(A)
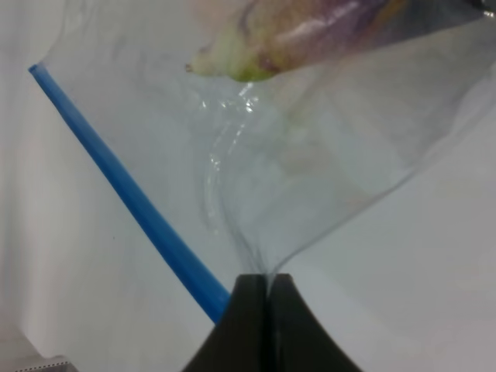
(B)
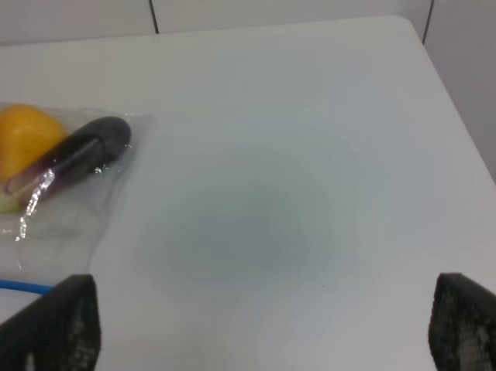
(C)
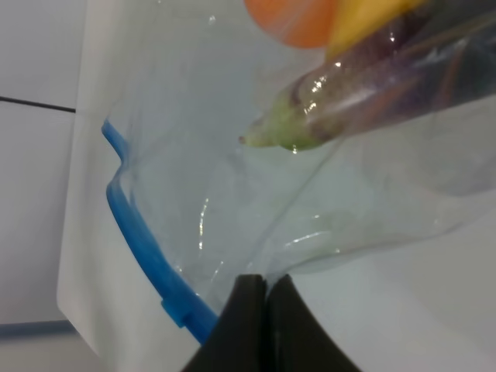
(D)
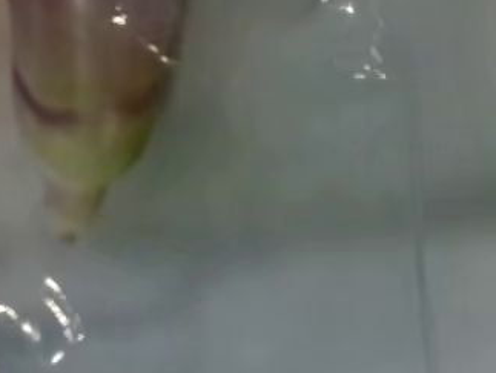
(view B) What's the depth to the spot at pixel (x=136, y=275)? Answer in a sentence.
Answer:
Measured from the camera, the spot at pixel (x=136, y=275) is 39 cm away.
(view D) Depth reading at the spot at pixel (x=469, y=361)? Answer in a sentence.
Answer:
The distance from the camera to the spot at pixel (x=469, y=361) is 14 cm.
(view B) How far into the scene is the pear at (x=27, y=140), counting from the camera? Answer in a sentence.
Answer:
The pear at (x=27, y=140) lies at roughly 47 cm from the camera.
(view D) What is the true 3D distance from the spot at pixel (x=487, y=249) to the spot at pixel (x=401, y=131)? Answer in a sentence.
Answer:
In the real scene, the spot at pixel (x=487, y=249) and the spot at pixel (x=401, y=131) are separated by 2 cm, point to point.
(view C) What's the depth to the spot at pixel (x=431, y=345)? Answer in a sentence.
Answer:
The distance from the camera to the spot at pixel (x=431, y=345) is 20 cm.
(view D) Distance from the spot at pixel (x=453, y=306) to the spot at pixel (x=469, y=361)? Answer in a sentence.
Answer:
Going straight from the spot at pixel (x=469, y=361) to the spot at pixel (x=453, y=306) covers 1 cm.
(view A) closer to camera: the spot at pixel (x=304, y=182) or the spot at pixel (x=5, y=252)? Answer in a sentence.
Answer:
Of the spot at pixel (x=304, y=182) and the spot at pixel (x=5, y=252), the shallower in depth is the spot at pixel (x=304, y=182).
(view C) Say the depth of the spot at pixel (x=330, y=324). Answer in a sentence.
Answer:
Measured from the camera, the spot at pixel (x=330, y=324) is 25 cm away.
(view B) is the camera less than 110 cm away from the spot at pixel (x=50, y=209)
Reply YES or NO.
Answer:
YES
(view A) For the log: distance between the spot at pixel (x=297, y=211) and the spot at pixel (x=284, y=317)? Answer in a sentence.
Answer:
Taking depth into account, the spot at pixel (x=297, y=211) and the spot at pixel (x=284, y=317) are 14 cm apart.
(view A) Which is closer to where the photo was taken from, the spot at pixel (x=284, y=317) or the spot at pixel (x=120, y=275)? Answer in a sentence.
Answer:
In the depth comparison of the spot at pixel (x=284, y=317) and the spot at pixel (x=120, y=275), the closer one is the spot at pixel (x=284, y=317).
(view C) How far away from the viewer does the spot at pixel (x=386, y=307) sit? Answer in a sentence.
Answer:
The spot at pixel (x=386, y=307) appears at a camera distance of 22 cm.
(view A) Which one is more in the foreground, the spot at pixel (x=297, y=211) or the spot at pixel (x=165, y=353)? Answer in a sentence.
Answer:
Weighing the spot at pixel (x=297, y=211) against the spot at pixel (x=165, y=353) for camera distance, the nearer is the spot at pixel (x=297, y=211).
